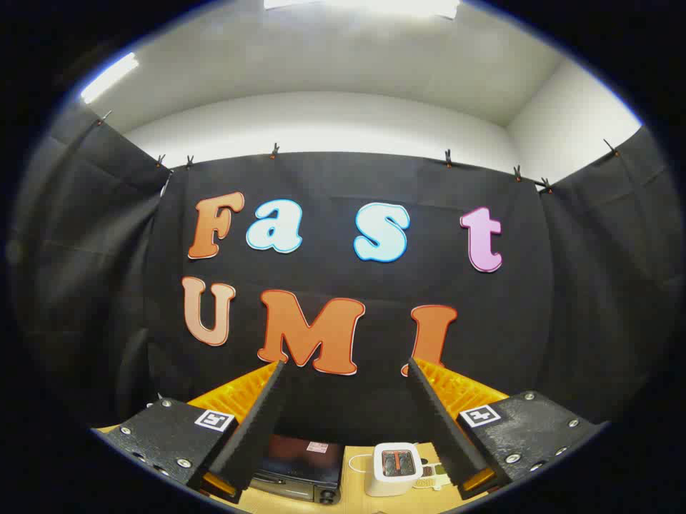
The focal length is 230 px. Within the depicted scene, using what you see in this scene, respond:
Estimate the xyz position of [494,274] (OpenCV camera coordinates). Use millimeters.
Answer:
(547, 66, 716)

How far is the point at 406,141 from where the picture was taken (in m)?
1.524

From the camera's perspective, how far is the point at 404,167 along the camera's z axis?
87.1cm

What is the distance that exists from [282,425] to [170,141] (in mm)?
2647

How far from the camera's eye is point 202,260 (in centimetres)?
84.9

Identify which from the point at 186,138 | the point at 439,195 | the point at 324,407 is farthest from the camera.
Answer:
the point at 186,138

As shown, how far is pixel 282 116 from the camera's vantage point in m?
1.559

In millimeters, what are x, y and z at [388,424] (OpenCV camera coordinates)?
(162, 685, 619)

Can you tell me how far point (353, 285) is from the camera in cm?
75.2

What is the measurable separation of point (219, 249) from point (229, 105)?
1946 mm

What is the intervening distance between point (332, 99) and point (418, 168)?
1.460 m

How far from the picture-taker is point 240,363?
725 millimetres

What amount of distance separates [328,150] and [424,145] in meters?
1.011

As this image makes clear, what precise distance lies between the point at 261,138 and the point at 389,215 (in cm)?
136.1

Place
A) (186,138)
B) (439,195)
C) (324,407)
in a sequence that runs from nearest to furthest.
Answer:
(324,407), (439,195), (186,138)

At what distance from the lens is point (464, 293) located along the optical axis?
711 mm

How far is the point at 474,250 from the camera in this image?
2.452 feet

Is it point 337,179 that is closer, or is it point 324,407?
point 324,407

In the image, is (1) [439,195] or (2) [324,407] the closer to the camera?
(2) [324,407]

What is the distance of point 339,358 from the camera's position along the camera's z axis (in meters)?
0.693

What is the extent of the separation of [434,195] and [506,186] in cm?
40.0

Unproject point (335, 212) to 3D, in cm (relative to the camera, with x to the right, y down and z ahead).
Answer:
(-2.7, -18.4, 82.5)
